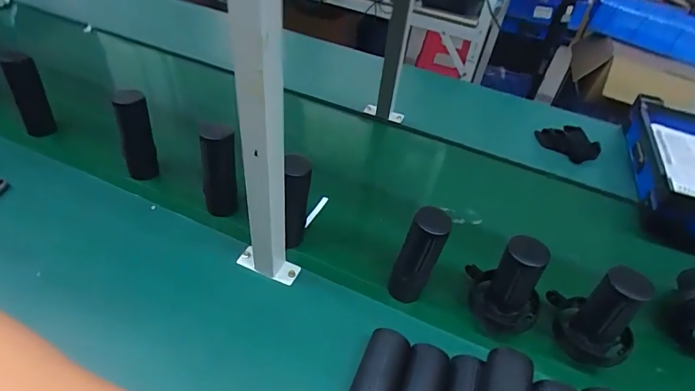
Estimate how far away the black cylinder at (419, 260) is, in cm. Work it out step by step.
Opposite edges: (439, 208), (398, 300)
Real size ≈ 15.1 cm
Size in the image = √((439 − 398)² + (300 − 208)²) = 101 px
Focal length ≈ 410 px
Depth = focal length × real size ÷ size in the image = 410 × 15.1 ÷ 101 = 61.3 cm
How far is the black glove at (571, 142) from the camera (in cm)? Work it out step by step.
Opposite edges: (536, 130), (593, 160)
Real size ≈ 15.8 cm
Size in the image = √((593 − 536)² + (160 − 130)²) = 64 px
Depth = focal length × real size ÷ size in the image = 410 × 15.8 ÷ 64 = 101.2 cm
